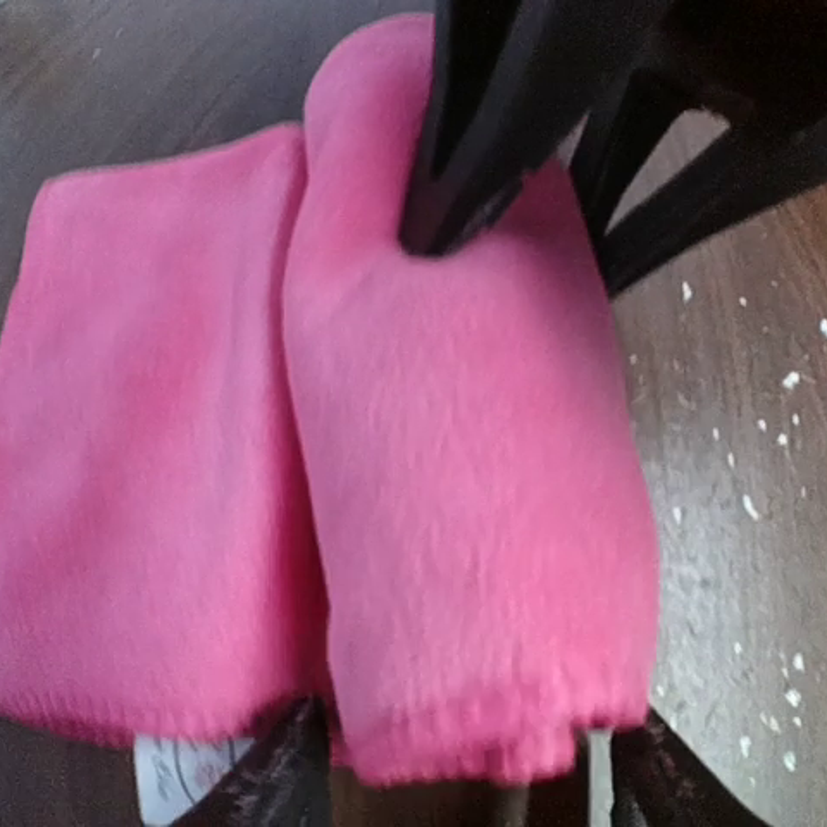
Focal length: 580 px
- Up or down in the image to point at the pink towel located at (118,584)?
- Up.
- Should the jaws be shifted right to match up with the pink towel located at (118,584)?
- No.
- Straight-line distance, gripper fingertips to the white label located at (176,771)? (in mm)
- 58 millimeters.
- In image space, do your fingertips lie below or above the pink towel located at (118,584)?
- Below.
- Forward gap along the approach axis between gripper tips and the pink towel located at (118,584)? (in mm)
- 11 millimeters.
